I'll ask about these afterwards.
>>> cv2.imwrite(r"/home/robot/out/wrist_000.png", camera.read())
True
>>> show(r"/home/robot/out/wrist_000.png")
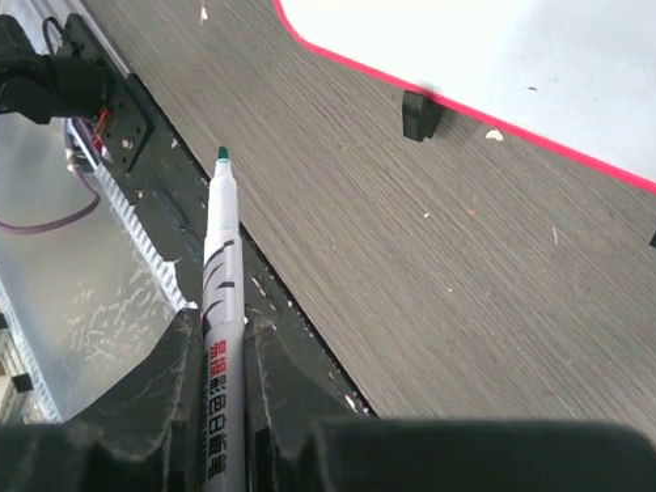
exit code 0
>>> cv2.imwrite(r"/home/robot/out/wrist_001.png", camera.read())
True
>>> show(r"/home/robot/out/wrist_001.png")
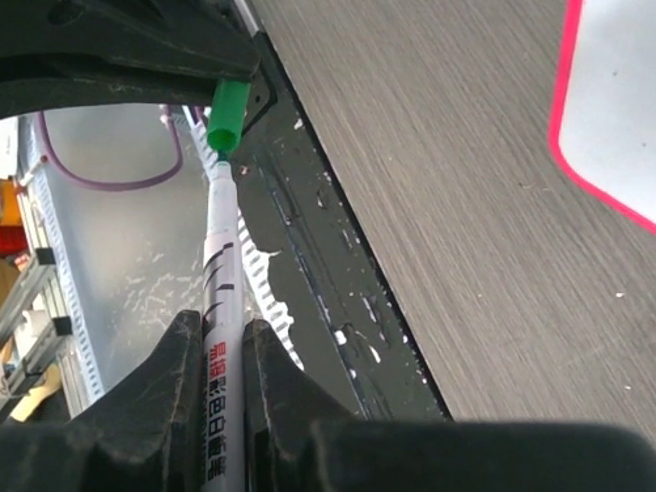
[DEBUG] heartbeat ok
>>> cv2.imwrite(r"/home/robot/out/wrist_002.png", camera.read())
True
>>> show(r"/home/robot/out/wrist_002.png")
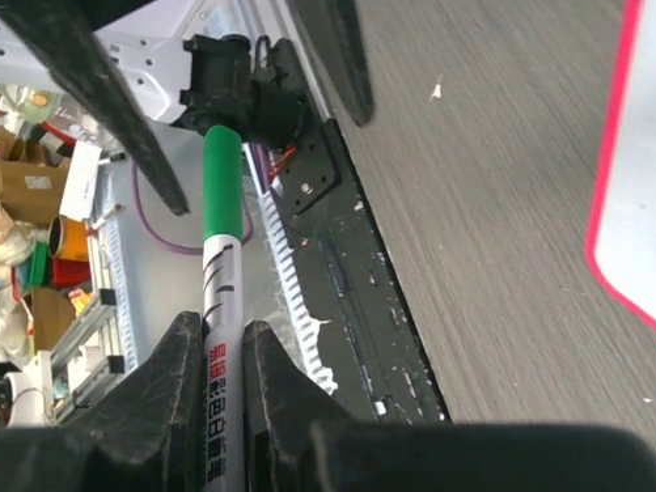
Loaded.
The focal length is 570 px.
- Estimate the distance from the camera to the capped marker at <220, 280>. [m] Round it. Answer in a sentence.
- The camera's distance to the capped marker at <220, 280> comes out to 0.14 metres.
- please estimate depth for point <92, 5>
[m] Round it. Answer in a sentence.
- From the viewpoint of this photo, point <92, 5> is 0.18 metres away.
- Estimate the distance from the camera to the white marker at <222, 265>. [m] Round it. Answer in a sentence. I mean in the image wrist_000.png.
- The white marker at <222, 265> is at a depth of 0.14 metres.
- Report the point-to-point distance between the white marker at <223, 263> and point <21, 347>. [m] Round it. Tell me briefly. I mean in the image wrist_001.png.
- Straight-line distance, the white marker at <223, 263> to point <21, 347>: 0.88 metres.
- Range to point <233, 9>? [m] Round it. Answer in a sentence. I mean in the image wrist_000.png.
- The range from the camera to point <233, 9> is 0.46 metres.
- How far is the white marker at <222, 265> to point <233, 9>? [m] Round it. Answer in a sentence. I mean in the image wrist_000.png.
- Point <233, 9> lies at a distance from the white marker at <222, 265> of about 0.38 metres.
